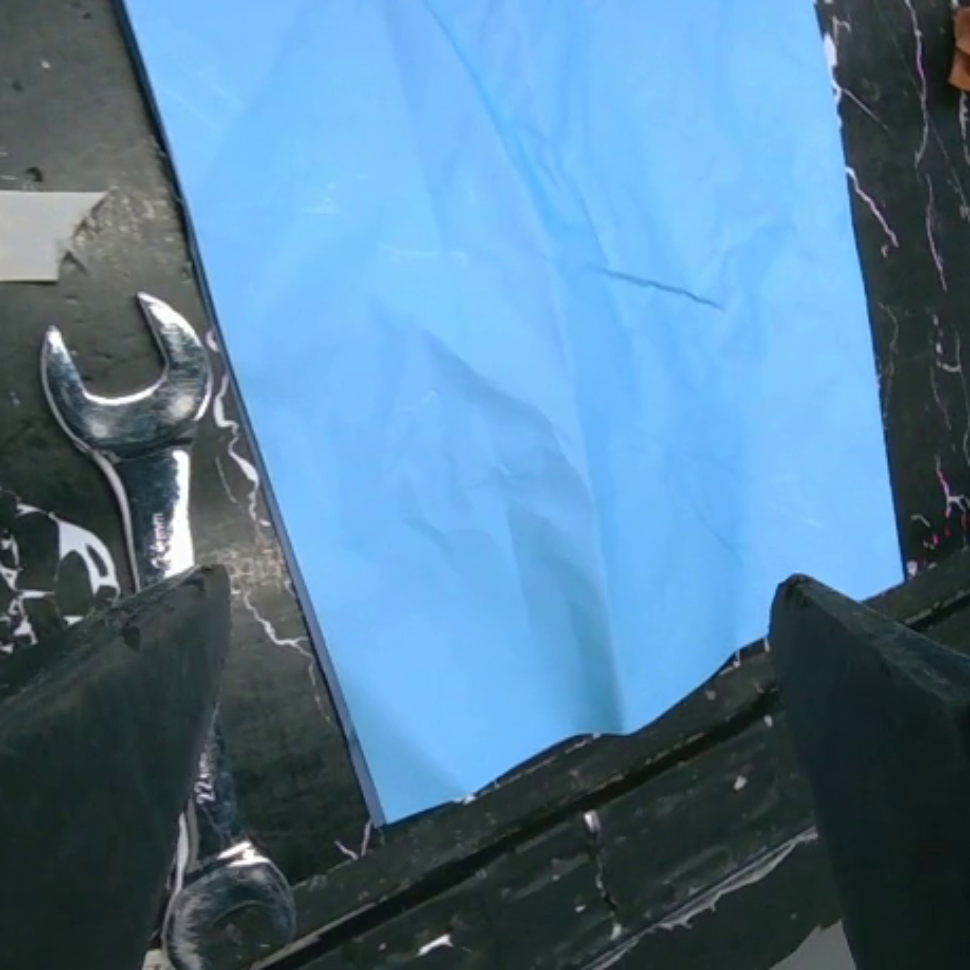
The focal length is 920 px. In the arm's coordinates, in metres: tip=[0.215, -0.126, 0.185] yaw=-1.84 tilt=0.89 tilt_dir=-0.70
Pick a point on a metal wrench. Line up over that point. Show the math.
Metal wrench: at (148, 449)
Spot straight below the gripper: (266, 491)
Gap right in the picture ≈ -0.035 m
Gap up in the picture ≈ 0.014 m
Picture right, in the arm's axes = (cos(yaw), sin(yaw)) = (cos(-1.84), sin(-1.84)) = (-0.266, -0.964)
Picture up, in the arm's axes = (-sin(yaw), cos(yaw)) = (0.964, -0.266)
Move = gap right · picture right + gap up · picture up = -0.035 · (-0.266, -0.964) + 0.014 · (0.964, -0.266) = (0.023, 0.030) m
New position = tip + move = (0.215, -0.126) + (0.023, 0.030) = (0.238, -0.096) m
Distance to move = √(0.023² + 0.030²) = 0.038 m
Lined up before the move (within 0.02 m)? 0.038 ≥ 0.02, so no
